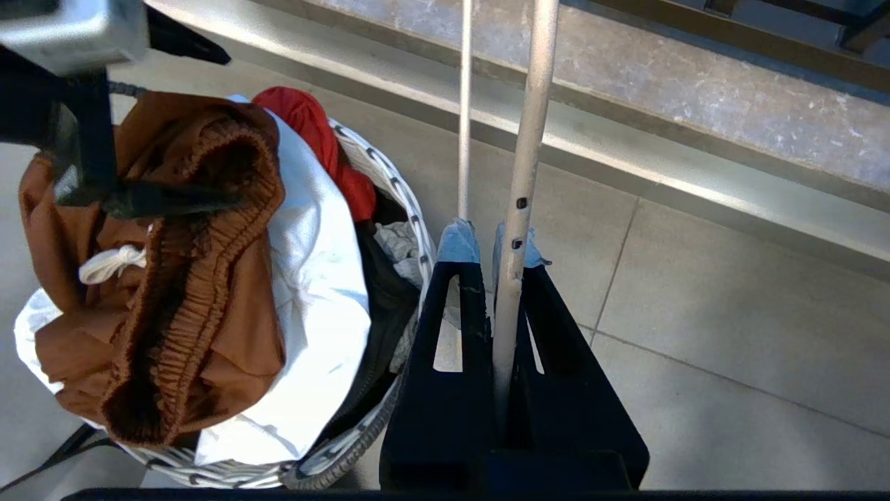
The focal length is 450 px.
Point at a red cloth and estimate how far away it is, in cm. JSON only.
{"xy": [313, 132], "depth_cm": 41.1}
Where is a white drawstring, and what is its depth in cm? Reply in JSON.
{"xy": [111, 264], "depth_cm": 31.7}
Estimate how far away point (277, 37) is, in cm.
69.9
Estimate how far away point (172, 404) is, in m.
0.338
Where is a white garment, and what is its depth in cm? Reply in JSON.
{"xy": [313, 292], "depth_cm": 39.9}
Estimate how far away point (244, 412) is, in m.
0.409
